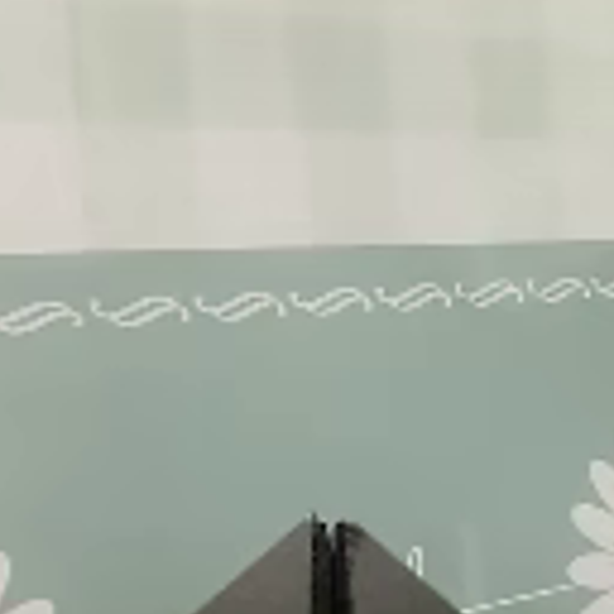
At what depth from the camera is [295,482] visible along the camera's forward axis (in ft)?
1.234

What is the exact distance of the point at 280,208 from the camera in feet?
1.268

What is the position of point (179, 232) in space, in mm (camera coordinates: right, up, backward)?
(-40, 23, -367)

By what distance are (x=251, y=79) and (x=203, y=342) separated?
90 mm

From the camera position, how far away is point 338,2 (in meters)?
0.408

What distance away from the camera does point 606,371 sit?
1.487 ft

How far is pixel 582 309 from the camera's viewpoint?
1.480 ft

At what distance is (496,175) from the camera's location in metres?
0.436

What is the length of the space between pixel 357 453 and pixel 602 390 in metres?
0.118

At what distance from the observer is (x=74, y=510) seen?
33.8cm

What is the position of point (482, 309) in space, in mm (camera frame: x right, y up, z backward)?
(65, -1, -425)

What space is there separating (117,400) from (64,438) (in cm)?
2.0

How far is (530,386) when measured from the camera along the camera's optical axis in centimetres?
43.3

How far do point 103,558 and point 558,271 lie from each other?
0.211 meters

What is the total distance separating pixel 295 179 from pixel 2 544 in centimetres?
15.2

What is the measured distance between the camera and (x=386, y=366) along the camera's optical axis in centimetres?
40.0

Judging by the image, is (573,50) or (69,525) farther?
(573,50)

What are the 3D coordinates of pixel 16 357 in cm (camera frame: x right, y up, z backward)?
(-8.3, -1.5, -33.5)
